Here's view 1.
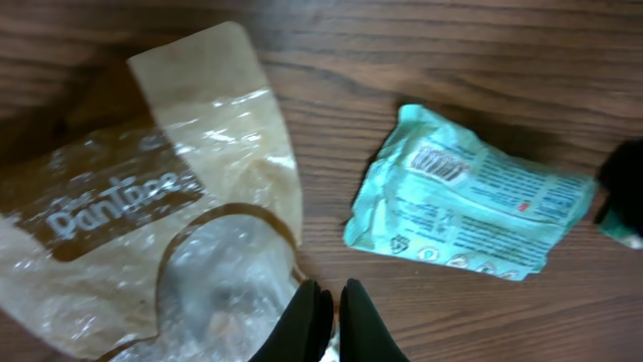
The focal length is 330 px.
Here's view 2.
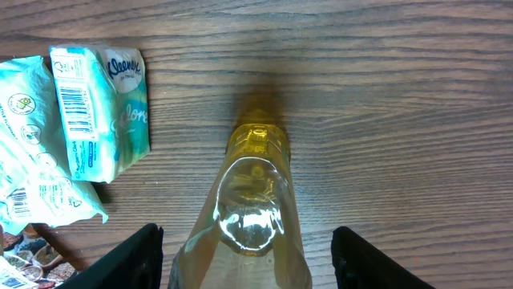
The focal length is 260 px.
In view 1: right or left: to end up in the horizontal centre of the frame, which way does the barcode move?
left
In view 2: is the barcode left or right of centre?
left
